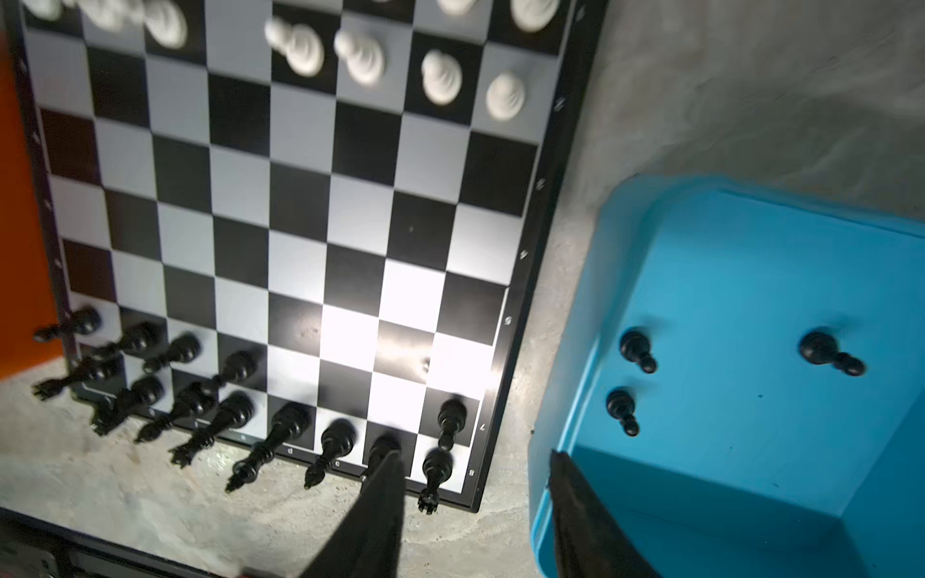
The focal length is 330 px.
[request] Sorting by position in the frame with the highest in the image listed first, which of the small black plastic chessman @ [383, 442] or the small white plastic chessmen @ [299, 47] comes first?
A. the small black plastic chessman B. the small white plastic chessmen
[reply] B.
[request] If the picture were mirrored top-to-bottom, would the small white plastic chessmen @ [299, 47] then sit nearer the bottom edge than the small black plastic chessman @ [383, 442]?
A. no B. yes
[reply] B.
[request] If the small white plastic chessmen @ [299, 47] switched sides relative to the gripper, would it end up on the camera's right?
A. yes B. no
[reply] A.
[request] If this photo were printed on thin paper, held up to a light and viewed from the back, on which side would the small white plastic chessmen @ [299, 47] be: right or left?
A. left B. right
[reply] B.
